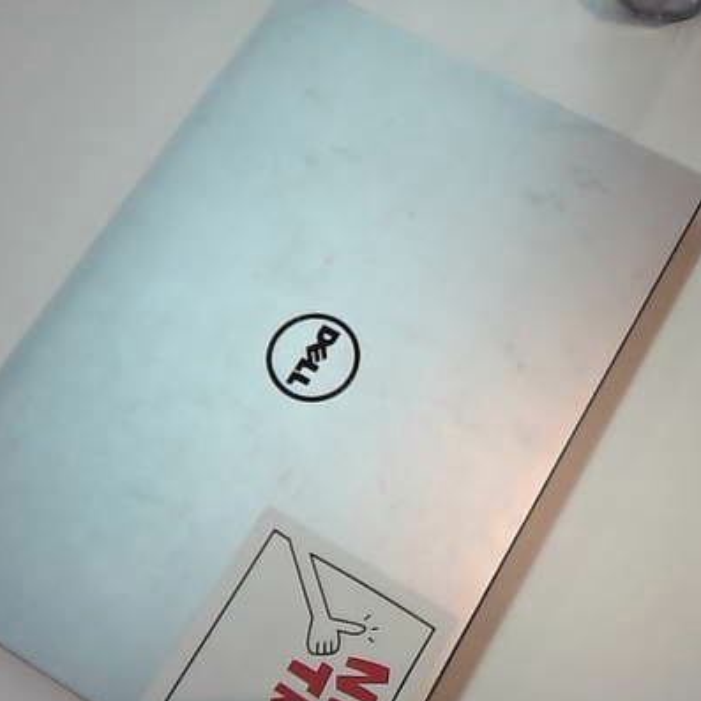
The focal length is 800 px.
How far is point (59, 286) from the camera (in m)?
0.376
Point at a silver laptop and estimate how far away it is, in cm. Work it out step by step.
Location: (237, 493)
Edges: (86, 254), (525, 517)
Size in the image = √((525 − 86)² + (517 − 254)²) = 512 px
Physical size ≈ 22.5 cm
Distance = focal length × physical size / size in the image = 800 × 22.5 / 512 = 35.2 cm
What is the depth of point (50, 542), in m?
0.325
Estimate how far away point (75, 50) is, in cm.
40.9
